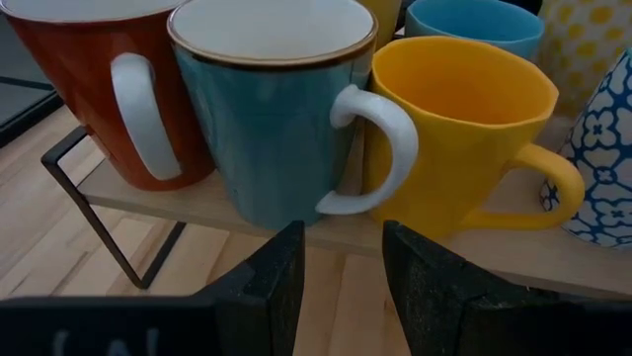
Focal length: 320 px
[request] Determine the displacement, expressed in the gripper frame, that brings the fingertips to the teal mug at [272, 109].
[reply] 2.9 centimeters to the left, 3.8 centimeters up, 3.5 centimeters forward
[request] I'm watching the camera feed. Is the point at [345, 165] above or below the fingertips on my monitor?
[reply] above
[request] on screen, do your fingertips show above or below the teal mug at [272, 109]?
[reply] below
